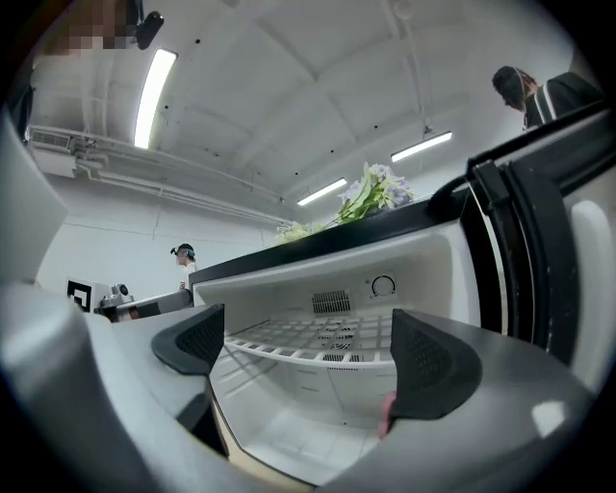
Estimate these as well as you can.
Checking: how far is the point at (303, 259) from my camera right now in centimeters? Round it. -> 13
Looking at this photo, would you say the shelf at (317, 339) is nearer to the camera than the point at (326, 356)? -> No.
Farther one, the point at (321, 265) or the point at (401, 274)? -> point at (401, 274)
